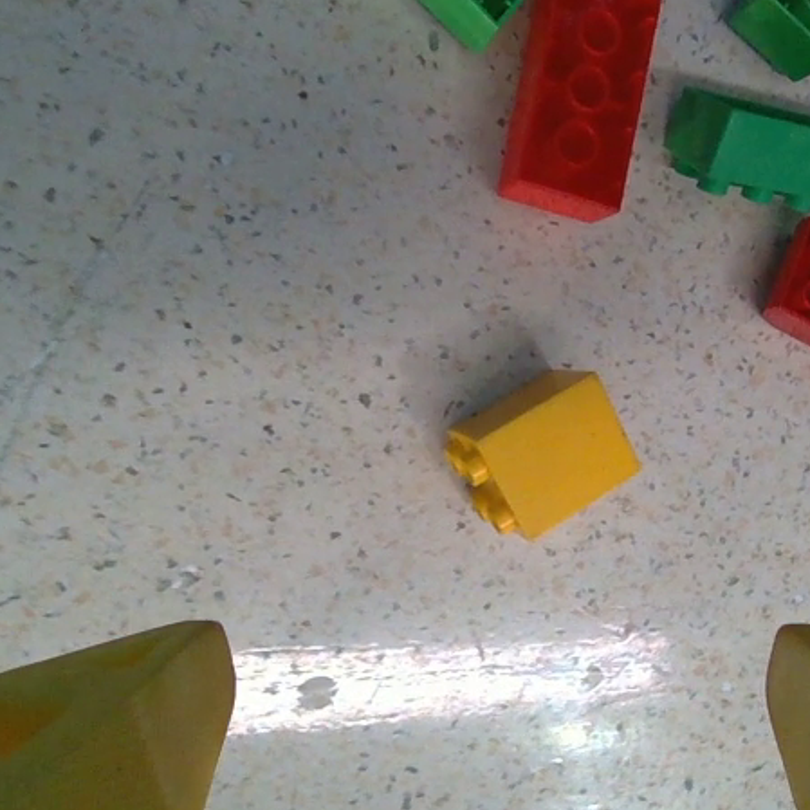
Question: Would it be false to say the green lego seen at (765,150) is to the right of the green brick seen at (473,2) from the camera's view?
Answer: no

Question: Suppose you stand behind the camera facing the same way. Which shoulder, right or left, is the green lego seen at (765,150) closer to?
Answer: right

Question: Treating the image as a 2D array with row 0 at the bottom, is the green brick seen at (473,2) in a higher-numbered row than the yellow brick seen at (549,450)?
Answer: yes

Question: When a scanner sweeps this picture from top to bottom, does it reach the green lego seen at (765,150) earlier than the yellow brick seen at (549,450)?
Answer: yes

